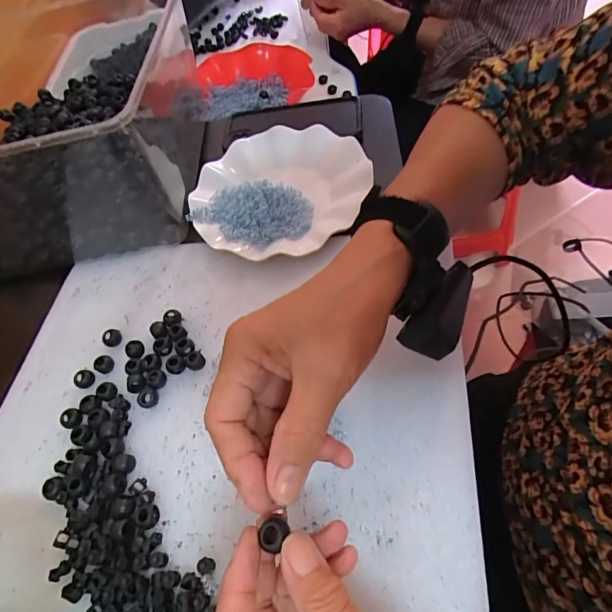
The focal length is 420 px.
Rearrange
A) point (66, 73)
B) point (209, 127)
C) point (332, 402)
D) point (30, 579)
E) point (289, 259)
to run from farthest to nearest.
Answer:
1. point (66, 73)
2. point (209, 127)
3. point (289, 259)
4. point (30, 579)
5. point (332, 402)

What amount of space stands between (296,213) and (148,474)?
0.27 m

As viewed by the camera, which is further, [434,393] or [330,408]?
[434,393]

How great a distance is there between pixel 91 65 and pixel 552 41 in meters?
0.80

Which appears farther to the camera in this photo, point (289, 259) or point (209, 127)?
point (209, 127)

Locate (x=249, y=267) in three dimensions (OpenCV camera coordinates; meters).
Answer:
(-0.052, -0.036, 0.393)

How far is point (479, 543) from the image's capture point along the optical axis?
9.70 inches

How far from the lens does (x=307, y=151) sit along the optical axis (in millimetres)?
483

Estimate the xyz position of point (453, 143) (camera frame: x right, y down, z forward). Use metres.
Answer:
(0.098, -0.108, 0.282)

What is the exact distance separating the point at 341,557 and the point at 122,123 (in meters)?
0.31

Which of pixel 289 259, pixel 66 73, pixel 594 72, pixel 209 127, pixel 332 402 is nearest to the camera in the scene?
pixel 332 402

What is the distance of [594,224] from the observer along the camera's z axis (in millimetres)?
852

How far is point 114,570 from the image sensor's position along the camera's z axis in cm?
26.7

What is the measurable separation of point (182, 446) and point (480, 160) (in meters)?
0.30

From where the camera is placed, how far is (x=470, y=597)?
9.20 inches

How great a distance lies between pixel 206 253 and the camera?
0.42 m

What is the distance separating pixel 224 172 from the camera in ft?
1.56

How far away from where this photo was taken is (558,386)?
0.37m

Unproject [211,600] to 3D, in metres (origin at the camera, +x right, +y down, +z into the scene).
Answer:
(-0.057, 0.176, 0.253)

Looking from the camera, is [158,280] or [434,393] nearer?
[434,393]

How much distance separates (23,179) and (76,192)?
8.2 centimetres

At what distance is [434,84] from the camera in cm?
83.6

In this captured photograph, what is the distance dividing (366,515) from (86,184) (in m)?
0.42
